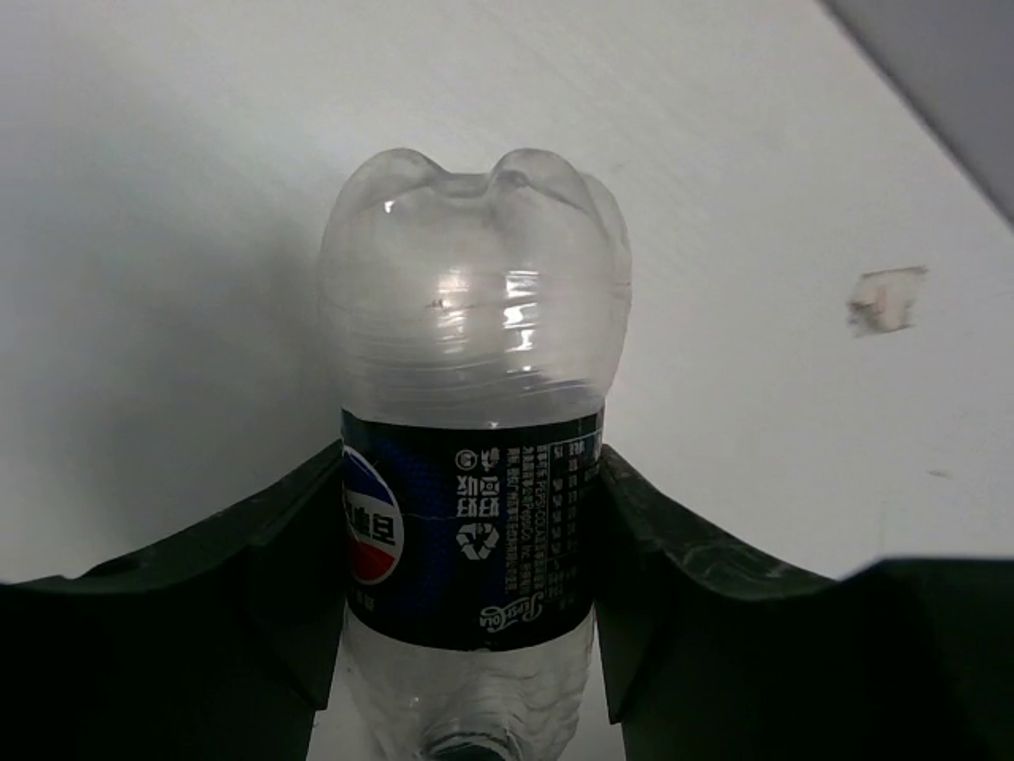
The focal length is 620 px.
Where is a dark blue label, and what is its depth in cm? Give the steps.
Pixel: (466, 519)
Edge pixels: (349, 531), (585, 531)
Apparent size = 585 - 349 = 236 px
Actual size ≈ 4.5 cm
Distance = focal length · actual size / apparent size = 620 · 4.5 / 236 = 11.8 cm
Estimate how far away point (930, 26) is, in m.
0.167
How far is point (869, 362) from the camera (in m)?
0.200
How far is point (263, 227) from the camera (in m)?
0.143
